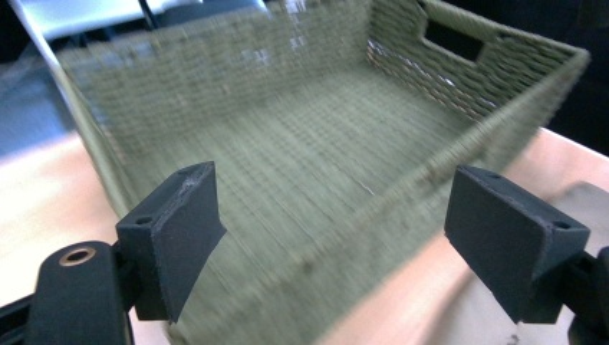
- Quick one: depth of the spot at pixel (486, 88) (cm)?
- 35.2 centimetres
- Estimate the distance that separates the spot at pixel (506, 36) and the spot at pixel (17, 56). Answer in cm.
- 221.7 centimetres
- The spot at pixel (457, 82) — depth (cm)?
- 37.6 centimetres
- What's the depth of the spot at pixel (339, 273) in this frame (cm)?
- 16.9 centimetres
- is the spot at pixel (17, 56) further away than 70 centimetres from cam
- yes
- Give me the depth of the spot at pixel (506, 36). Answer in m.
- 0.314 metres
